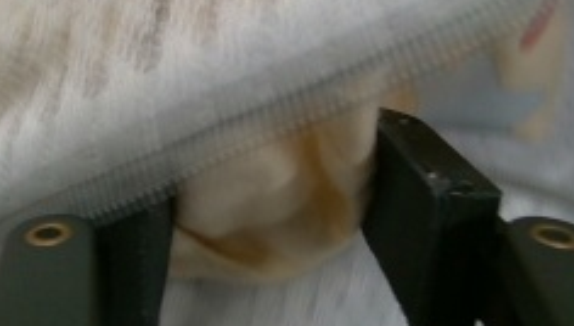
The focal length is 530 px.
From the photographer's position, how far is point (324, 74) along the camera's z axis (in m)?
0.073

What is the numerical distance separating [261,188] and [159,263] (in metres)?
0.020

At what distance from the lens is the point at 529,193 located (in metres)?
0.132

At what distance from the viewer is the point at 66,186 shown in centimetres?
7.3

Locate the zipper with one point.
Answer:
(271, 108)

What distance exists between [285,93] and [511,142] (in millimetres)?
89

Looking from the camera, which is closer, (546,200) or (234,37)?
(234,37)

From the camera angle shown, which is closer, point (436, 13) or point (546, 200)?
point (436, 13)

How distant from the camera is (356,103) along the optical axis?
0.263 feet

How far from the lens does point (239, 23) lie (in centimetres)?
7.5

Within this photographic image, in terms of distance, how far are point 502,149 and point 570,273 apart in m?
0.074

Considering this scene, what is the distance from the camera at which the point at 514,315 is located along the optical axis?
7.1 cm

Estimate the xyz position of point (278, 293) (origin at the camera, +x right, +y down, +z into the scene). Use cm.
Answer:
(-0.2, 2.7, 11.2)

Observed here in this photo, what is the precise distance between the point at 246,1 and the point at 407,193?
0.040 metres

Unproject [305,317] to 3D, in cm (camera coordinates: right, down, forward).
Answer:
(0.3, 3.2, 11.1)

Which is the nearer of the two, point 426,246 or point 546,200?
point 426,246

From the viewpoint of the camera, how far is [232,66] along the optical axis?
69 mm

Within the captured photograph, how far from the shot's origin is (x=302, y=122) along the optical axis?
0.078 meters
